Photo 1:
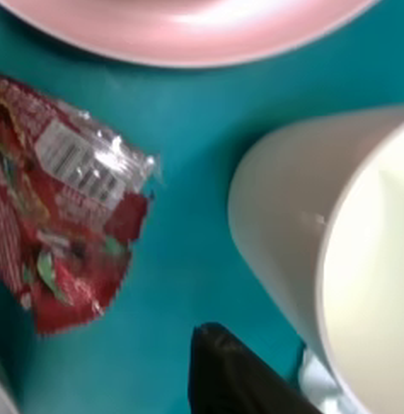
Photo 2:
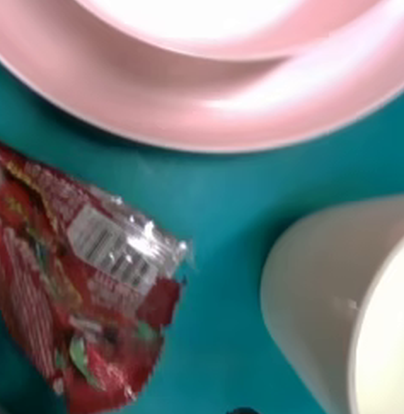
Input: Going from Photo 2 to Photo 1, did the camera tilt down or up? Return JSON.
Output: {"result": "down"}
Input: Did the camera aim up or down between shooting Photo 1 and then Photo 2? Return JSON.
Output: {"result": "up"}
